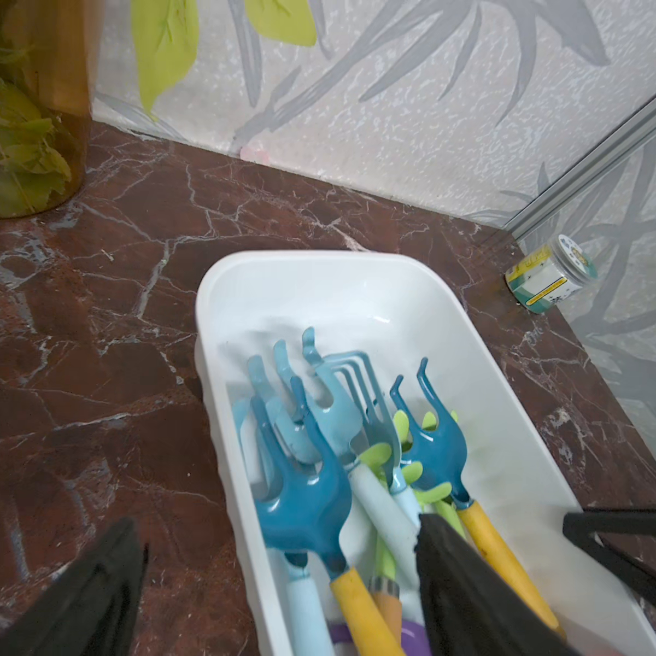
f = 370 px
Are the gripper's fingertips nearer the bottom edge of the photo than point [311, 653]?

no

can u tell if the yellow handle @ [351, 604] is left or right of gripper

right

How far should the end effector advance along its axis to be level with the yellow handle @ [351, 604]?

0.051 meters

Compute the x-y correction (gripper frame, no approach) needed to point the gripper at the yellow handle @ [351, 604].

right 0.039 meters and down 0.128 meters

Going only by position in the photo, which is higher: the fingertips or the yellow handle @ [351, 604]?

the fingertips

